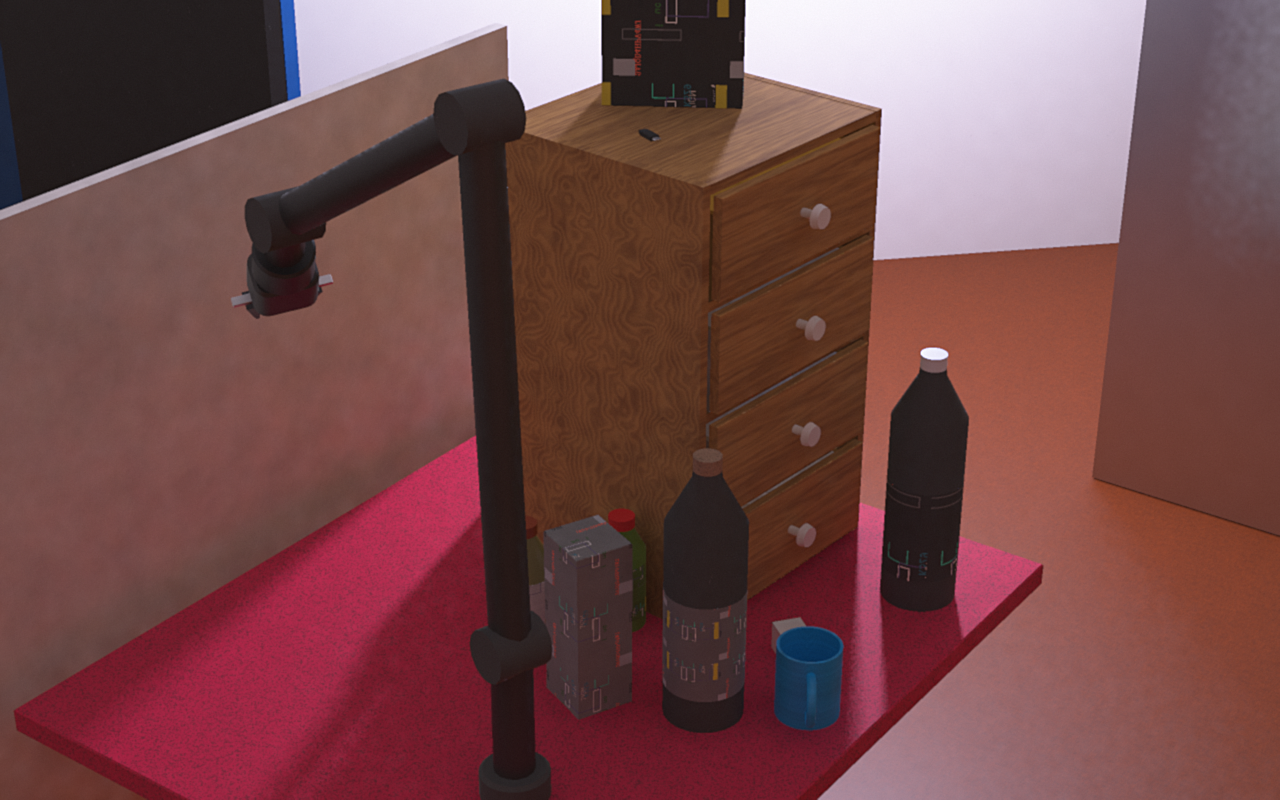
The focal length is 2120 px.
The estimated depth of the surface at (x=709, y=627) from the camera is 2.19 metres.
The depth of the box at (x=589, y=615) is 2.22 metres.
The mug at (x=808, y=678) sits 2.21 metres from the camera.
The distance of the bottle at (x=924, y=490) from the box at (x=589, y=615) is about 0.43 metres.
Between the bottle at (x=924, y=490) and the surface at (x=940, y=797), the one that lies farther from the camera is the surface at (x=940, y=797).
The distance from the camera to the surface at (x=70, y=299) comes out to 2.27 metres.
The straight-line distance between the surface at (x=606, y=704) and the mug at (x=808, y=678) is 0.23 metres.
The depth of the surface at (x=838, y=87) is 5.04 metres.
